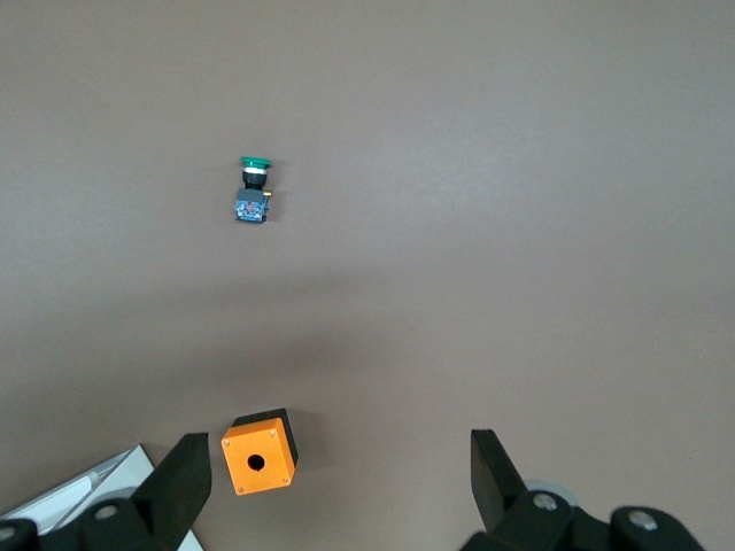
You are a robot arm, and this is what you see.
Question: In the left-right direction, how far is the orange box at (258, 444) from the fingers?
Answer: left 12.5cm

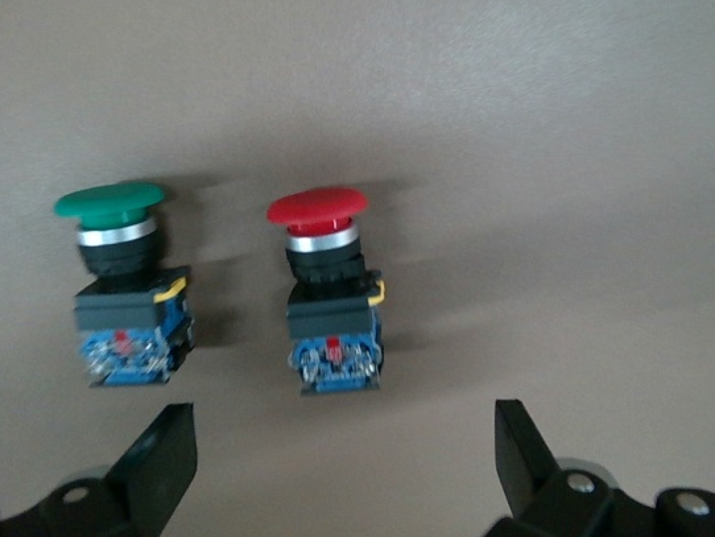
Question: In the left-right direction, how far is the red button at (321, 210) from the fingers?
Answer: left 1.1cm

